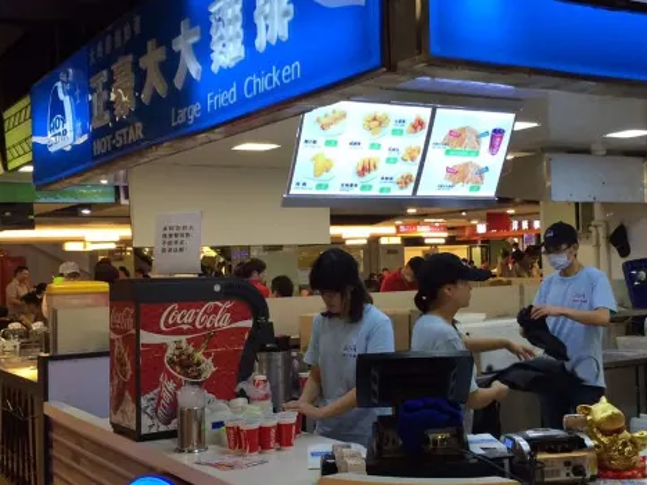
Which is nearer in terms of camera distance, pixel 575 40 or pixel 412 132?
pixel 575 40

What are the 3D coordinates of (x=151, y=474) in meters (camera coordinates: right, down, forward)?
(-0.52, 0.70, 2.61)

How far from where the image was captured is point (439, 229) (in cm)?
2133

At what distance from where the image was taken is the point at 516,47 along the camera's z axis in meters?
2.30

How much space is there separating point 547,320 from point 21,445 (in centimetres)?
367

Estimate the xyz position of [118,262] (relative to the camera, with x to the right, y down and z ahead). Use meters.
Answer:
(-4.98, 0.49, 21.14)

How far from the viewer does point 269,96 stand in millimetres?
2798

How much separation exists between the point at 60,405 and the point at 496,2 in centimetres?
316

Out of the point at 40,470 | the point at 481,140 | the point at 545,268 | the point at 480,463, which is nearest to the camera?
the point at 480,463

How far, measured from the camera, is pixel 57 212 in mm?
13970

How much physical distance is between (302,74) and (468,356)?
38.2 inches

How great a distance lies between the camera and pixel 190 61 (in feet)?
10.9

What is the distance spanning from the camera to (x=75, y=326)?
16.8 ft

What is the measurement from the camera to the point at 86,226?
53.9 ft

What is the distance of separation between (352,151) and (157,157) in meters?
1.58

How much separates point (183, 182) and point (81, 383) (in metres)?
2.69

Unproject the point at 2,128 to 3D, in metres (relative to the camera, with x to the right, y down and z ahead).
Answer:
(-2.26, -0.81, 6.14)

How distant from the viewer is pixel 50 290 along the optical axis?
5562 mm

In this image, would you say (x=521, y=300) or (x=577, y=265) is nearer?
(x=577, y=265)

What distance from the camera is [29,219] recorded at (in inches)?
397

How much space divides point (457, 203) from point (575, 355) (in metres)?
1.67

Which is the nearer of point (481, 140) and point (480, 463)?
point (480, 463)

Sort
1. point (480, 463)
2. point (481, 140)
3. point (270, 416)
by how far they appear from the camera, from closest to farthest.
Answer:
point (480, 463) < point (270, 416) < point (481, 140)
